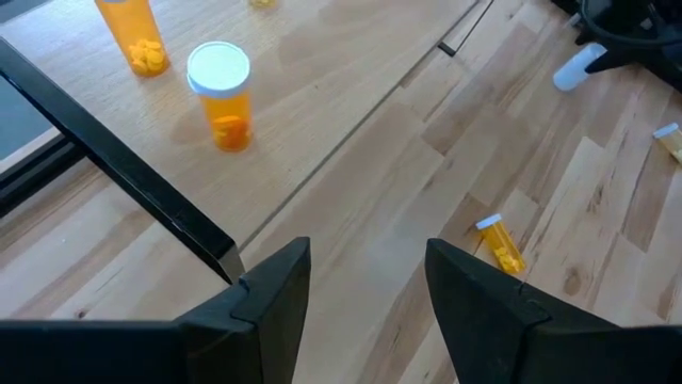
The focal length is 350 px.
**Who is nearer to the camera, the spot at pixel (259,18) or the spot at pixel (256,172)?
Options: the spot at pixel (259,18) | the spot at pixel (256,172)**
the spot at pixel (256,172)

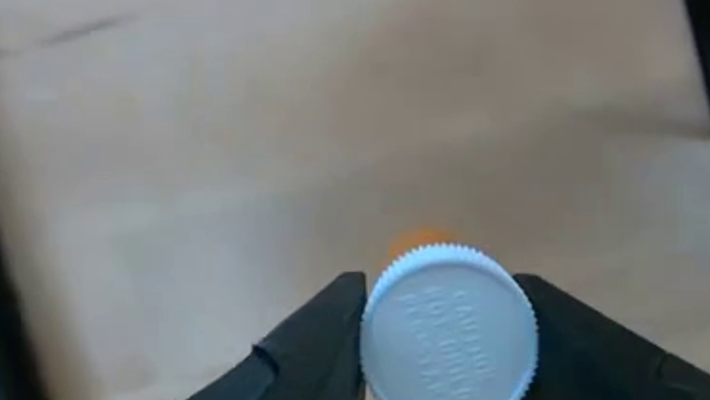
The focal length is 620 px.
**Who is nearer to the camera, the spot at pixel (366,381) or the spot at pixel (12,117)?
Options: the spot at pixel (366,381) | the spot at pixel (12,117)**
the spot at pixel (366,381)

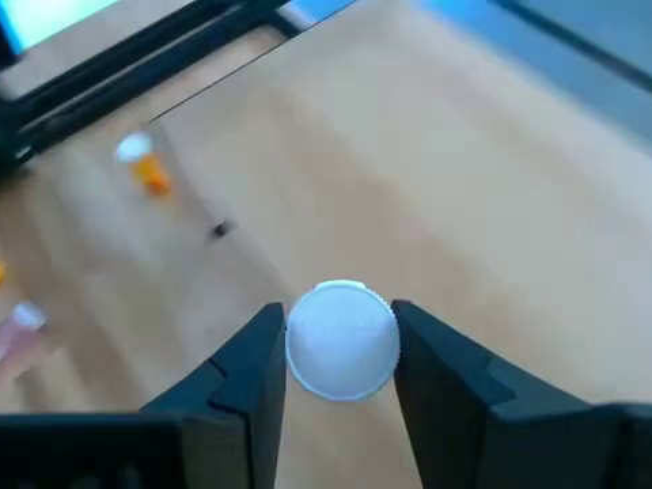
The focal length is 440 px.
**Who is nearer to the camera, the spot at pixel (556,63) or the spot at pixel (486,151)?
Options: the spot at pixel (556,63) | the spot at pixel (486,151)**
the spot at pixel (486,151)

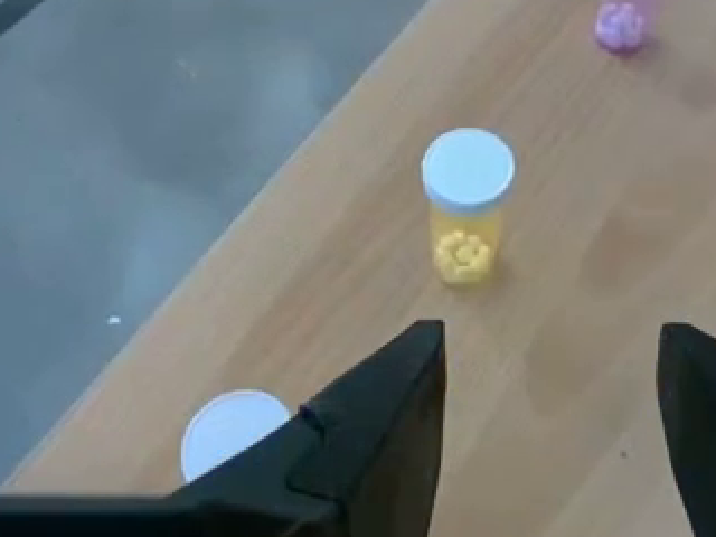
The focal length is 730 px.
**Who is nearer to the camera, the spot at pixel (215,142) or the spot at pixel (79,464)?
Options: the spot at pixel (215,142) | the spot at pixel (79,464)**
the spot at pixel (79,464)

